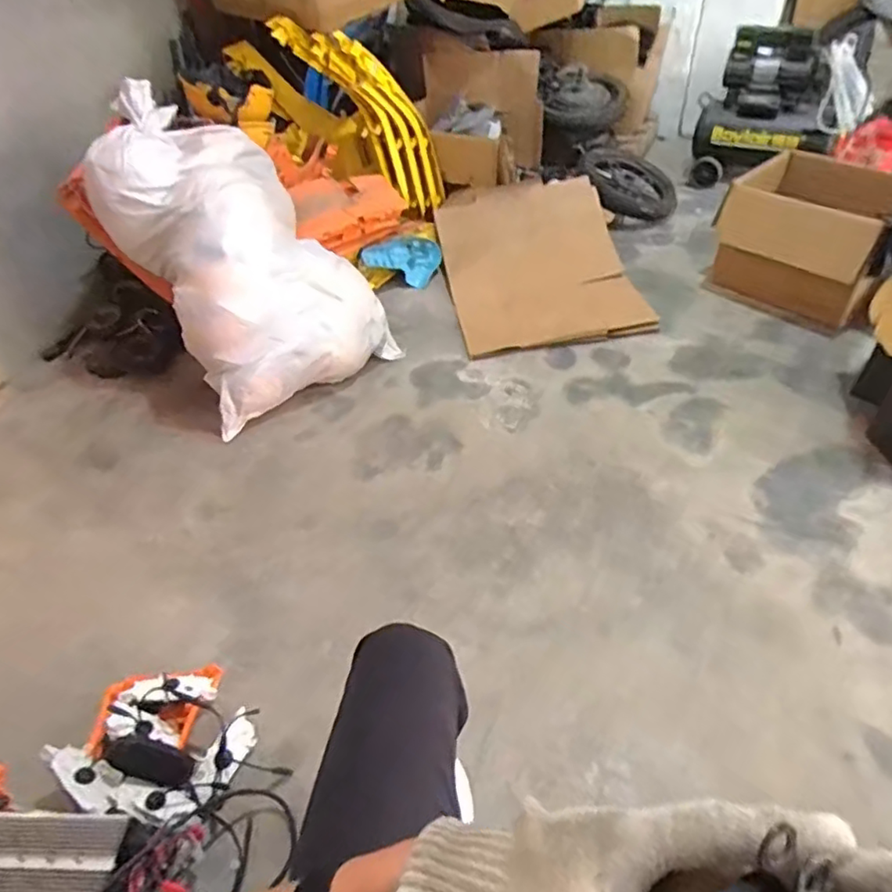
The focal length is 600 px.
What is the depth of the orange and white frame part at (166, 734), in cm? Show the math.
Edges: (66, 794), (221, 670)
Real size ≈ 33.1 cm
Apparent size = √((221 − 66)² + (794 − 670)²) = 198 px
Distance = focal length × real size / apparent size = 600 × 33.1 / 198 = 100.3 cm
